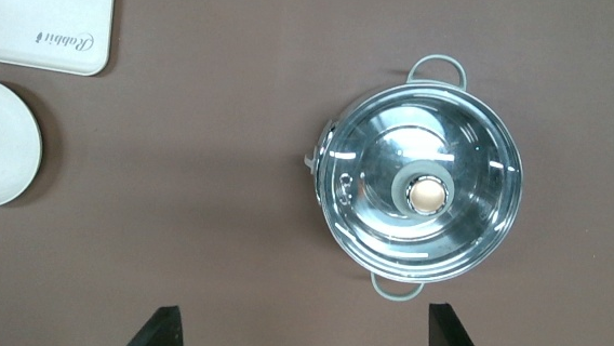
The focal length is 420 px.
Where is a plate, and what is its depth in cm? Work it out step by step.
Pixel: (12, 133)
Opposite edges: (13, 93), (13, 198)
Size in pixels = 198 - 93 = 105 px
Actual size ≈ 15.9 cm
Depth = focal length · actual size / size in pixels = 420 · 15.9 / 105 = 63.6 cm
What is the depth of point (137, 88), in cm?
62.8
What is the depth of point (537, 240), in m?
0.632
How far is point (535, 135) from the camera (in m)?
0.614
